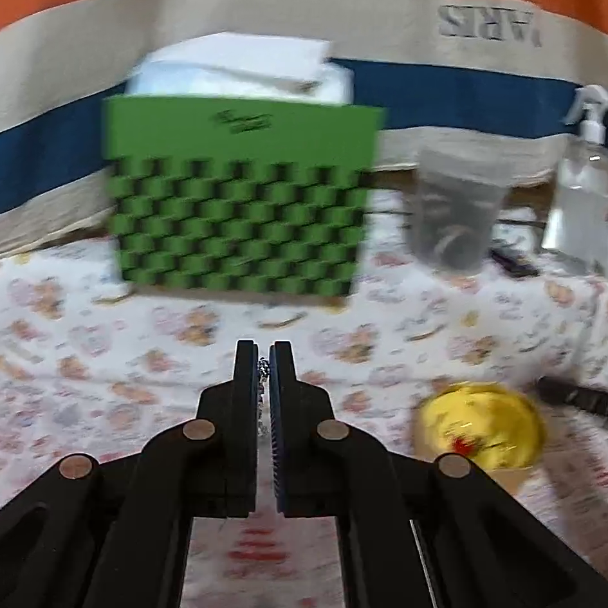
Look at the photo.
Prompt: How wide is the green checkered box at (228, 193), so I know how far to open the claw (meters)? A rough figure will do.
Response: 0.17 m

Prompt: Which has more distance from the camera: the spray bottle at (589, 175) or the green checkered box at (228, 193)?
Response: the spray bottle

